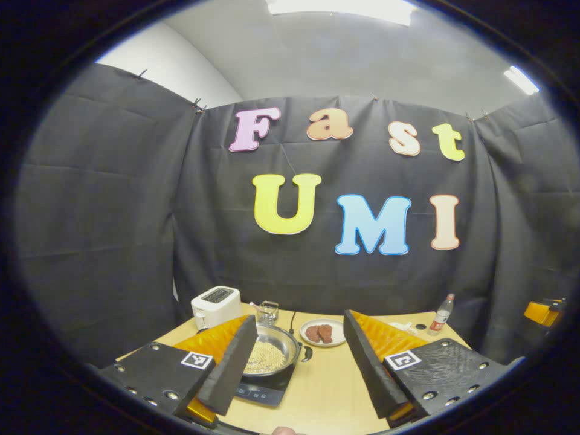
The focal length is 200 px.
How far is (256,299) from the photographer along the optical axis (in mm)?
974

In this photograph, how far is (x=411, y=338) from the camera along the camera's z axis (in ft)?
0.258

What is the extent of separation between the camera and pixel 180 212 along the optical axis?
107.9 centimetres

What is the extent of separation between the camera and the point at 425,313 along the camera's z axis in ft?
2.455

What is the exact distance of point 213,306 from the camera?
63.5cm

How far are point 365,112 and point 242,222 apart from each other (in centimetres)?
97.1

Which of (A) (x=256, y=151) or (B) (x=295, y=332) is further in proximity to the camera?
(A) (x=256, y=151)

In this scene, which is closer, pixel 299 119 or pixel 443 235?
pixel 443 235

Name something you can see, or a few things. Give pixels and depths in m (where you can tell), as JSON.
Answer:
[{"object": "pot", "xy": [272, 349], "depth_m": 0.504}, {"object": "cooktop", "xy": [265, 389]}]

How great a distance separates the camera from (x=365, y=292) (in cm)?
86.2

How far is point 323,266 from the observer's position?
0.906 metres

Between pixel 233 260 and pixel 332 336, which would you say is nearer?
pixel 332 336

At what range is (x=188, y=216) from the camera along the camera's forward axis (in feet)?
3.491

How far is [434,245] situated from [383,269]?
0.315 metres

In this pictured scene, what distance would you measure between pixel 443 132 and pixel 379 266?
0.988 metres

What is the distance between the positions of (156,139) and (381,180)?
159.2 cm

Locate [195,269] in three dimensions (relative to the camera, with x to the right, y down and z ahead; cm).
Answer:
(-58.8, 36.1, 105.2)

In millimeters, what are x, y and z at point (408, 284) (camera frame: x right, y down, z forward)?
(611, 396, 813)
